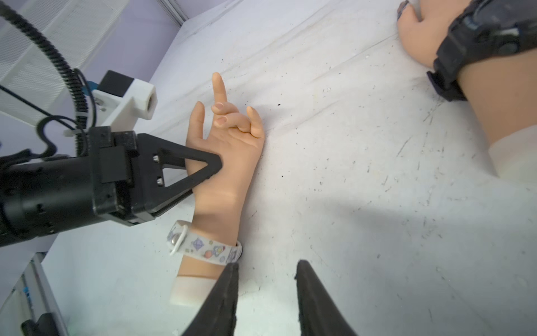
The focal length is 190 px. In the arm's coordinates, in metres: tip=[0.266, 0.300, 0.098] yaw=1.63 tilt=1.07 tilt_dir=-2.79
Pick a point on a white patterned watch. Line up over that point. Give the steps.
White patterned watch: pixel (209, 250)
Where the gripper would land: (311, 277)
Error right in the image: about -0.072 m
Error up in the image: about 0.017 m
Image right, in the arm's axes = (cos(yaw), sin(yaw)) = (cos(1.63), sin(1.63)) = (-0.059, 0.998)
Image up, in the arm's axes = (-sin(yaw), cos(yaw)) = (-0.998, -0.059)
Move = error right * image right + error up * image up = -0.072 * (-0.059, 0.998) + 0.017 * (-0.998, -0.059) = (-0.013, -0.073) m
Goal = tip + move = (0.266, 0.300) + (-0.013, -0.073) = (0.253, 0.227) m
Length of the move = sqrt((-0.013)^2 + (-0.073)^2) = 0.074 m
Lined up already (within 0.02 m)? 0.074 >= 0.02, so no
